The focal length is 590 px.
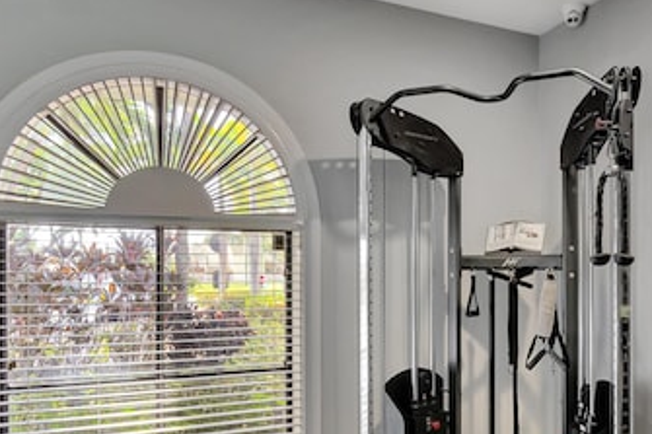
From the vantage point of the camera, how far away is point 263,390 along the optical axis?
2845 mm

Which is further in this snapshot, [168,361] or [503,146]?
[503,146]

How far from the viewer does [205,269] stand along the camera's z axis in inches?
111

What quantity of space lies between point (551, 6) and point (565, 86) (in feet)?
1.39

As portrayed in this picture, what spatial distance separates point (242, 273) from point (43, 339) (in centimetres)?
85

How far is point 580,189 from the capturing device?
2.84 metres

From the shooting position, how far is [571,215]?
2674 mm

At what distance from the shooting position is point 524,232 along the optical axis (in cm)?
282

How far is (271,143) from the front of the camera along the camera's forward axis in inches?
115

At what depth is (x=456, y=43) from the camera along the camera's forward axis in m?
3.30

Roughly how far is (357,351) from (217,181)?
1.05 meters

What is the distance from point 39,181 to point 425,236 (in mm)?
1772

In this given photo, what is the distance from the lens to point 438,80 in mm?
3234

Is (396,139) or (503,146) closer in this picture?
(396,139)

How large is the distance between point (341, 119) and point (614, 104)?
4.51ft

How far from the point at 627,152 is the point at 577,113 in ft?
2.00

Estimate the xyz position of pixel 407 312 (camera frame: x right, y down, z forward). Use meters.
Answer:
(0.44, 0.51, 3.05)

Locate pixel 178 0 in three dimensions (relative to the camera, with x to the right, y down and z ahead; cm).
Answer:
(-63, -94, 286)

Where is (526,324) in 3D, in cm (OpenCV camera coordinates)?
(117, 63, 325)

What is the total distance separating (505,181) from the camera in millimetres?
3325
